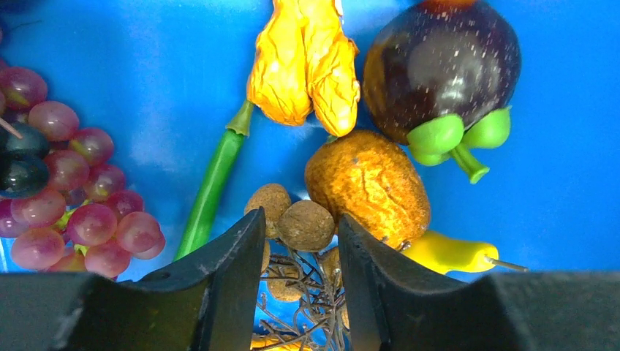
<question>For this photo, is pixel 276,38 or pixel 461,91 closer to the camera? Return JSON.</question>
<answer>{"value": "pixel 461,91"}</answer>
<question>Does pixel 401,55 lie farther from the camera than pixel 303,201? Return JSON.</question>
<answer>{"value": false}</answer>
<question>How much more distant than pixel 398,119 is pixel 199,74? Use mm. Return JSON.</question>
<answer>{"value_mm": 28}</answer>
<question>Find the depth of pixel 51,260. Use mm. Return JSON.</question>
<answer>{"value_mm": 142}</answer>
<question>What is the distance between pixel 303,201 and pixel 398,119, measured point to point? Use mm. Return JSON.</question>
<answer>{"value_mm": 54}</answer>
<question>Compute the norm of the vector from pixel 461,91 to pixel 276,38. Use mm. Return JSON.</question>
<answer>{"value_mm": 78}</answer>
